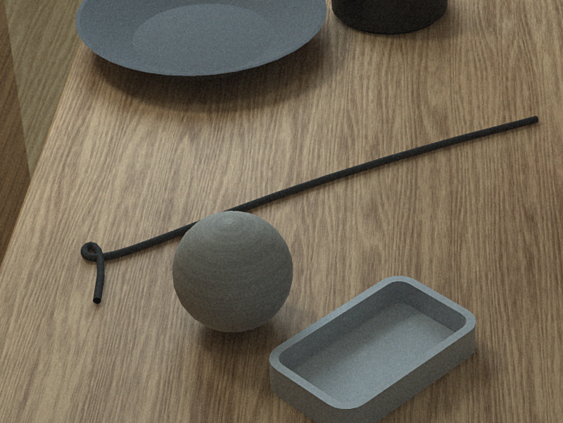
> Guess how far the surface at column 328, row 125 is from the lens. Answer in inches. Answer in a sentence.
The surface at column 328, row 125 appears at a camera distance of 43.2 inches.
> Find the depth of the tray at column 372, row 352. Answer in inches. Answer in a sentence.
Relative to the camera, the tray at column 372, row 352 sits at a depth of 35.5 inches.
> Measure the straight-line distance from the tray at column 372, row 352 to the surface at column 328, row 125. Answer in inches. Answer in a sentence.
The direct distance between the tray at column 372, row 352 and the surface at column 328, row 125 works out to 9.4 inches.
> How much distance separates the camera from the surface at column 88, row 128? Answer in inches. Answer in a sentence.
By my estimate, the surface at column 88, row 128 is 43.5 inches from the camera.
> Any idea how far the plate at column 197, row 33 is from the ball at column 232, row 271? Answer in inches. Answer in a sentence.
The Euclidean distance from the plate at column 197, row 33 to the ball at column 232, row 271 measures 14.0 inches.
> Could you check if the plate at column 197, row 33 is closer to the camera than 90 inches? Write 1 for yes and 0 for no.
1
